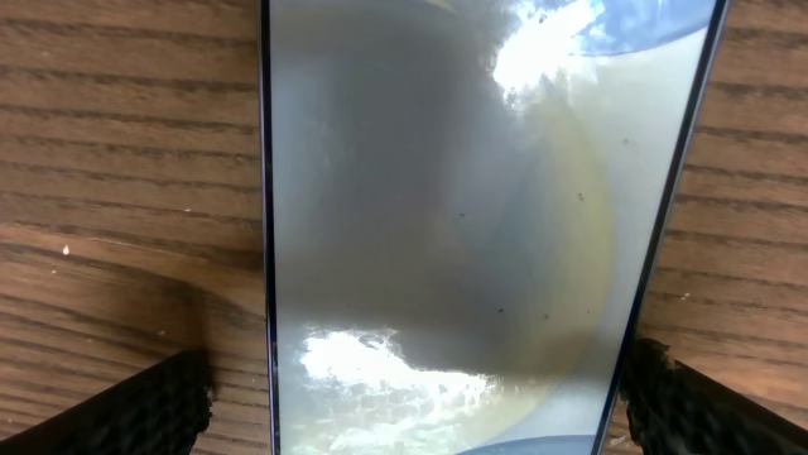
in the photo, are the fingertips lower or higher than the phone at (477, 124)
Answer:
In the photo, the fingertips appear lower than the phone at (477, 124).
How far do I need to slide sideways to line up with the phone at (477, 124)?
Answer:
Looks like 1.4 centimeters right.
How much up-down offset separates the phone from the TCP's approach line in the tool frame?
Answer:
Just 5.7 centimeters up.
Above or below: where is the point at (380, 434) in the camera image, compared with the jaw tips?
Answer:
The point at (380, 434) appears below the jaw tips in the camera image.
